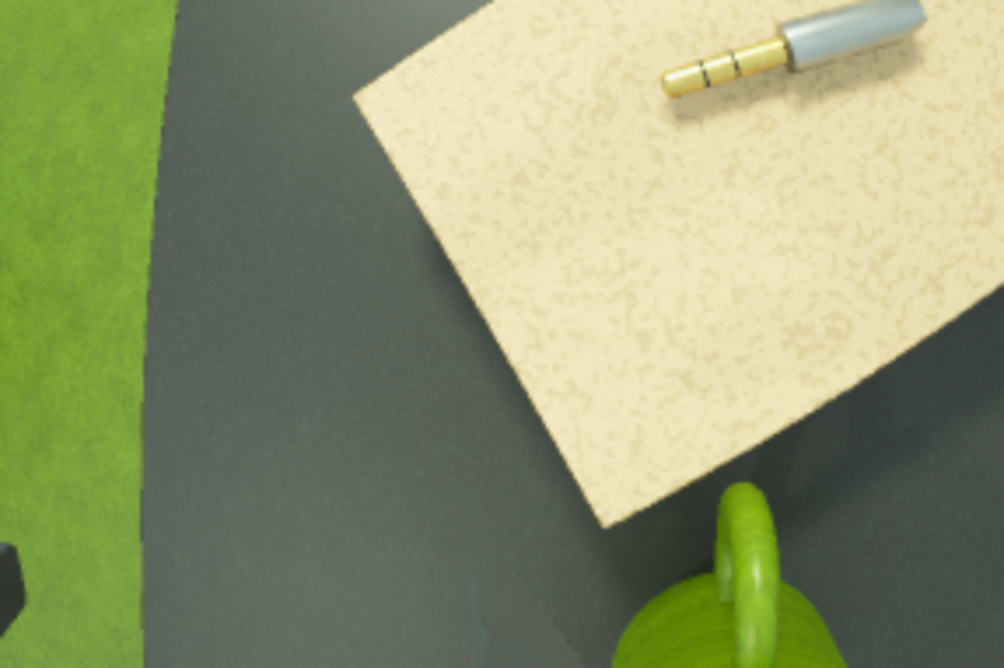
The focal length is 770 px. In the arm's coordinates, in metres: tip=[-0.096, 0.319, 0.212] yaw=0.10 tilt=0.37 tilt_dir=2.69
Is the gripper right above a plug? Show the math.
Plug: pixel (809, 43)
Where the gripper would land: (439, 458)
Gap right in the image ≈ 0.099 m
Gap up in the image ≈ 0.105 m
Image right, in the arm's axes = (cos(yaw), sin(yaw)) = (cos(0.10), sin(0.10)) = (0.995, 0.100)
Image up, in the arm's axes = (-sin(yaw), cos(yaw)) = (-0.100, 0.995)
Move = gap right × image right + gap up × image up = 0.099 × (0.995, 0.100) + 0.105 × (-0.100, 0.995) = (0.088, 0.114) m
Goal = tip + move = (-0.096, 0.319) + (0.088, 0.114) = (-0.008, 0.433) m
Distance to move = √(0.088² + 0.114²) = 0.144 m
Lined up (within 0.02 m)? 0.144 ≥ 0.02, so no
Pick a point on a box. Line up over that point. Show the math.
Box: pixel (764, 180)
Where the gripper would land: (439, 458)
Gap right in the image ≈ 0.088 m
Gap up in the image ≈ 0.077 m
Image right, in the arm's axes = (cos(yaw), sin(yaw)) = (cos(0.10), sin(0.10)) = (0.995, 0.100)
Image up, in the arm's axes = (-sin(yaw), cos(yaw)) = (-0.100, 0.995)
Move = gap right × image right + gap up × image up = 0.088 × (0.995, 0.100) + 0.077 × (-0.100, 0.995) = (0.080, 0.085) m
Goal = tip + move = (-0.096, 0.319) + (0.080, 0.085) = (-0.016, 0.404) m
Distance to move = √(0.080² + 0.085²) = 0.117 m
Lined up before the move (within 0.02 m)? 0.117 ≥ 0.02, so no
